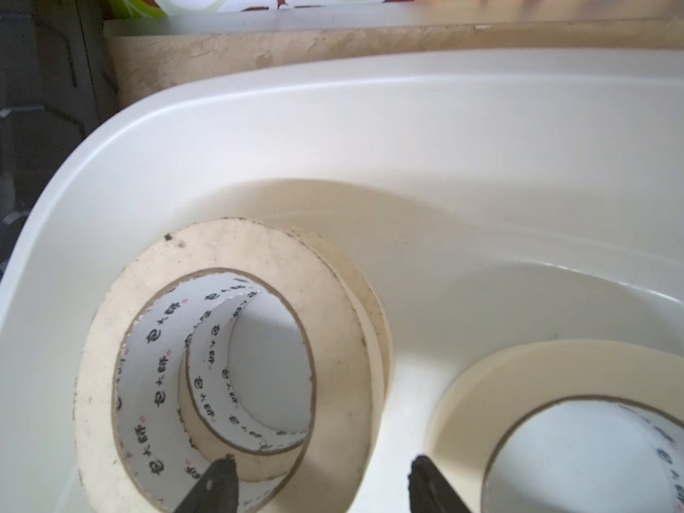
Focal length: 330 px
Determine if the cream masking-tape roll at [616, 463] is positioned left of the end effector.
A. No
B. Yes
A.
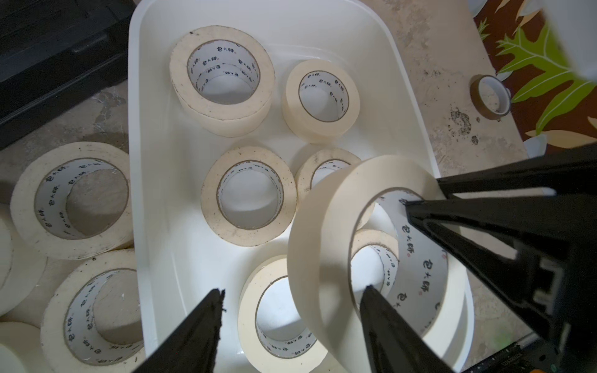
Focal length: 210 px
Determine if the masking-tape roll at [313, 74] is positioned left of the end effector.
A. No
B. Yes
A.
